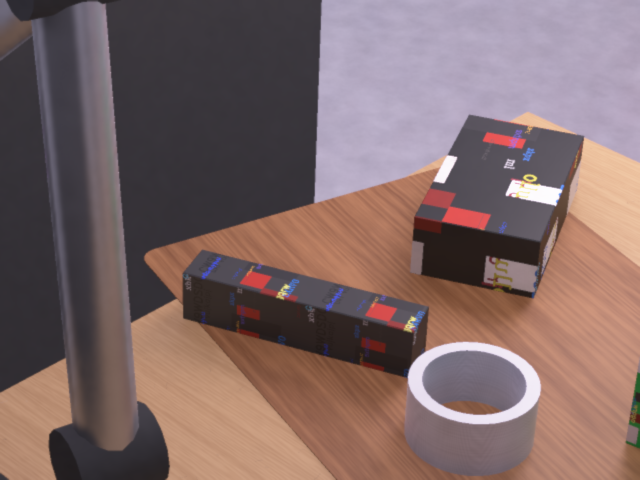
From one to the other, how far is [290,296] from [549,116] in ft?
6.994

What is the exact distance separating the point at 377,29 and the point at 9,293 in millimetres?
2102

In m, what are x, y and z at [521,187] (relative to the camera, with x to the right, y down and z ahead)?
(0.170, -0.044, 1.477)

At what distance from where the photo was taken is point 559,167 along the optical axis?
1.507 metres

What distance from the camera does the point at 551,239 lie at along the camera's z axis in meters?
1.475

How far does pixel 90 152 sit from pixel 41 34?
0.239ft

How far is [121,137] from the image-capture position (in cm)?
173.3

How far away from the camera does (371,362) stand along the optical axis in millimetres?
1350

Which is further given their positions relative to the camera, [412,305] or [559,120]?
[559,120]

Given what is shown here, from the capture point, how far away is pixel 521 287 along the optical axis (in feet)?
4.715

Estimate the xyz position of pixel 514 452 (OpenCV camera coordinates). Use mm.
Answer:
(139, 152, 1253)

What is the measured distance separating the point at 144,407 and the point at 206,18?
0.733 m

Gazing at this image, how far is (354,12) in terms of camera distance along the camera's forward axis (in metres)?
3.769

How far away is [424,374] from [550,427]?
0.346ft

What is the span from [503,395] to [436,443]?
0.086 metres

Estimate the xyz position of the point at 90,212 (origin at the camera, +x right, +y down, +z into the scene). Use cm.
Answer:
(-13.0, -1.6, 99.2)

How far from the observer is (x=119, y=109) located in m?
1.714

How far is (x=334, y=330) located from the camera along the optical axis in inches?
53.05

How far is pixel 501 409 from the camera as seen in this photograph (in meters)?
1.315

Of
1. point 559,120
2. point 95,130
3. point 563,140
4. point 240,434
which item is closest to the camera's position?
point 95,130

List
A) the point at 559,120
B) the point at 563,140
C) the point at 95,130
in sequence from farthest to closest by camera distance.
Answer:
the point at 559,120 > the point at 563,140 > the point at 95,130

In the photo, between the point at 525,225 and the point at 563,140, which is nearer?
the point at 525,225
